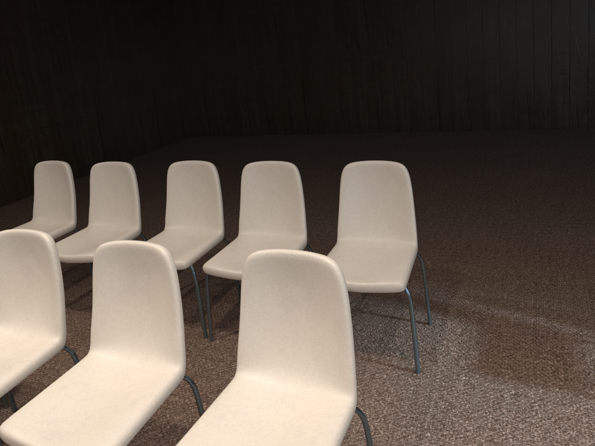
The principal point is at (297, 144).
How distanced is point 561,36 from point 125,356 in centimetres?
667

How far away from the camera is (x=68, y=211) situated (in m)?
3.62

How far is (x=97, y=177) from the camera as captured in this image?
11.4 feet

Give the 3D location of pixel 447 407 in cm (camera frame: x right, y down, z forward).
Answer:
(63, 111, 214)

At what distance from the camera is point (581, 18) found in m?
6.54

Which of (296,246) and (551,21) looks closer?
(296,246)

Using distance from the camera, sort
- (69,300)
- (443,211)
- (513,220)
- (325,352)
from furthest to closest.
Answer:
(443,211) > (513,220) > (69,300) > (325,352)

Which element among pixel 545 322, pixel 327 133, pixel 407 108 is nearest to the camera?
pixel 545 322

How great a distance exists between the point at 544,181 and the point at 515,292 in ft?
7.33

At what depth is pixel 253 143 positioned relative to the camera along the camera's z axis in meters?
8.16

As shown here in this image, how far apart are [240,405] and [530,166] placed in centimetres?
465

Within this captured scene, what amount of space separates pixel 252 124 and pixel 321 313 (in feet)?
23.9

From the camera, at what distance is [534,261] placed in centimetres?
332

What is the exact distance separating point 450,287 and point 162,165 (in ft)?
16.7

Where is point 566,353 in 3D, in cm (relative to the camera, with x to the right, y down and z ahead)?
(127, 99, 240)

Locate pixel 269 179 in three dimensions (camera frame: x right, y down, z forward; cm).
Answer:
(-17, 20, 299)

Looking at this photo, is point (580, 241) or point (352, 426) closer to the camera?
point (352, 426)

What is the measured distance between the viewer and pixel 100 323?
198 centimetres

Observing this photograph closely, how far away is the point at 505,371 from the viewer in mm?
2319

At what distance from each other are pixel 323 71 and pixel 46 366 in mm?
6111

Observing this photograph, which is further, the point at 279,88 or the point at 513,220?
the point at 279,88

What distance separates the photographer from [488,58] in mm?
7093

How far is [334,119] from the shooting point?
8.21 meters
